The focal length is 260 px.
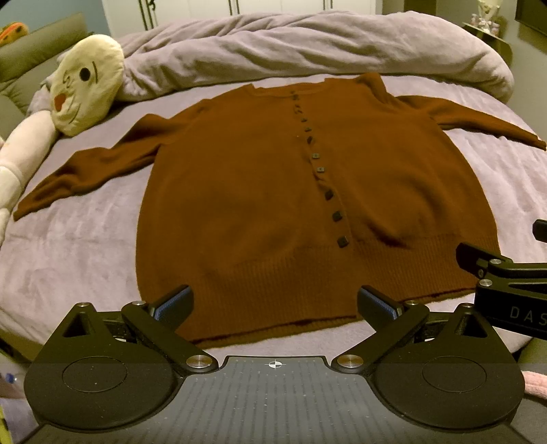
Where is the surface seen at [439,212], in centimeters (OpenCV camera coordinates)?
(19.0, -1.5, 24.9)

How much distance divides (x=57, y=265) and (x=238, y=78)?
56.9 cm

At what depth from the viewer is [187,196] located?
0.996 feet

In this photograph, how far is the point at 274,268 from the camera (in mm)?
236

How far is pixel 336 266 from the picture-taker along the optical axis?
231mm

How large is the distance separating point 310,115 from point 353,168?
0.509 ft

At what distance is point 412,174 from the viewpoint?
27.8 centimetres

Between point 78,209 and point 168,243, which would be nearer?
point 168,243

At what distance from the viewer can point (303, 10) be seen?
5.218 feet

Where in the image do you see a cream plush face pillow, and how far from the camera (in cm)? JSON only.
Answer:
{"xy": [87, 87], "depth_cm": 46.0}

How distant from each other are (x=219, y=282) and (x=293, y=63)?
549 mm

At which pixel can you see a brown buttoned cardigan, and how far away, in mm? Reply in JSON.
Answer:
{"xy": [259, 191], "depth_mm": 298}

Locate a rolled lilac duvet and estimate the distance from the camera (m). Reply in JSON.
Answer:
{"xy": [307, 44], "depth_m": 0.522}

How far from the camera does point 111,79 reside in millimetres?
478

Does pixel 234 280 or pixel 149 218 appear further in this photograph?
pixel 149 218

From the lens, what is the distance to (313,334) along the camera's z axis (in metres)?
0.207

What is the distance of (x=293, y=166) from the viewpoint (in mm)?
314

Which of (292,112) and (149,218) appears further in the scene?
(292,112)

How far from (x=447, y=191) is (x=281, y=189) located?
212 mm

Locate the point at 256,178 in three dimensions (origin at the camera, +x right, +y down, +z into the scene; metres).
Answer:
(-0.022, -0.058, 0.310)
